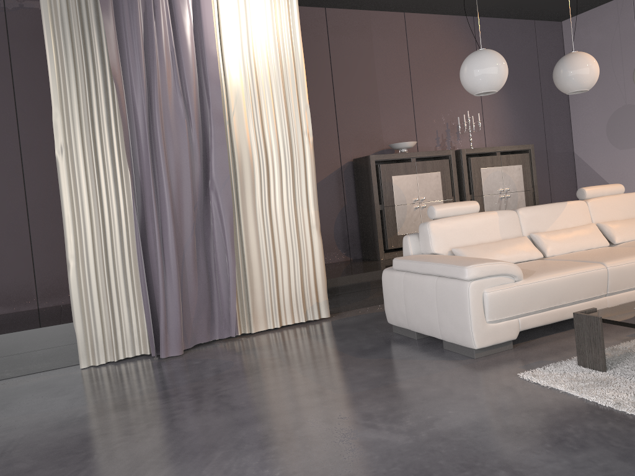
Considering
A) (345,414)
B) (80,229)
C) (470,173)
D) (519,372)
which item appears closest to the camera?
(345,414)

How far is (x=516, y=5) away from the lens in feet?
21.0

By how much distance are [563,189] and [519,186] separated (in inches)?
48.9

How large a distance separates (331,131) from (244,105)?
5.73ft

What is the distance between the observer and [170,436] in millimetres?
2425

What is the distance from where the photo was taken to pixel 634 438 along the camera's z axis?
199 centimetres

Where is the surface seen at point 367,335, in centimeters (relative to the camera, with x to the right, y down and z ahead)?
(35, 87, 383)

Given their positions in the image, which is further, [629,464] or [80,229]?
[80,229]

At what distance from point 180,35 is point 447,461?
3210 millimetres

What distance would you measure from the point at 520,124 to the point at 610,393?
5.10 m

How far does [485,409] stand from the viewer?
2.37 m

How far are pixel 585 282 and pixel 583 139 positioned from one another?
441 centimetres

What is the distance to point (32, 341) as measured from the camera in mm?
3725

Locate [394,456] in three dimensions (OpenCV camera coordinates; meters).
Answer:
(0.29, 0.91, 2.03)

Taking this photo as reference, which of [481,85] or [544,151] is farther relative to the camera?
[544,151]

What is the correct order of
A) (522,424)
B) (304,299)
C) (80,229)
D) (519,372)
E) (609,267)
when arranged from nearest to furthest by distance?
(522,424) < (519,372) < (609,267) < (80,229) < (304,299)

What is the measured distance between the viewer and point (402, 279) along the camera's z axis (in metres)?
3.62

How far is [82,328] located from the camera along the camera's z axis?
12.2 feet

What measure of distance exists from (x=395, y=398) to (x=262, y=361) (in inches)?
44.0

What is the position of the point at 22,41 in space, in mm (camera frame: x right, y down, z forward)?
(-2496, -1434, 4640)

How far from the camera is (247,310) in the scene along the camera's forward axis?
4.20 m

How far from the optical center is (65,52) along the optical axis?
3696 mm

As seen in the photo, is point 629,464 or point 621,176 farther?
point 621,176
